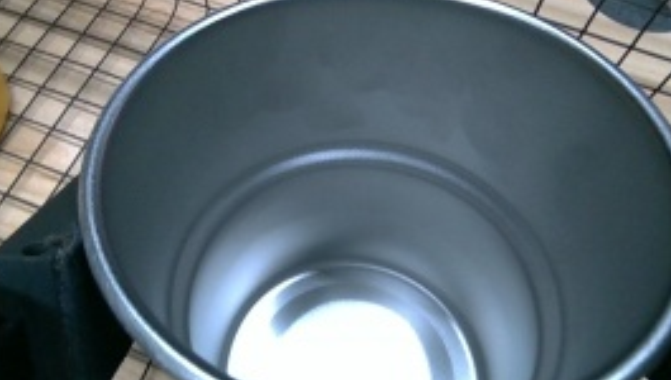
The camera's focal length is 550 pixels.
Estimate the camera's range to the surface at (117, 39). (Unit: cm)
About 19.4 centimetres.
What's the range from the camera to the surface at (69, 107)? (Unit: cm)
About 18.1 centimetres.
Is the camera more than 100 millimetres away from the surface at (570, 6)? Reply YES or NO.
YES.
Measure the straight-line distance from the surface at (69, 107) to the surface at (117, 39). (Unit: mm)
About 32 millimetres.
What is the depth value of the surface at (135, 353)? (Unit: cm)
About 14.7 centimetres.
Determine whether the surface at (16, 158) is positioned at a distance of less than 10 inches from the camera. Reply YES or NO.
YES.
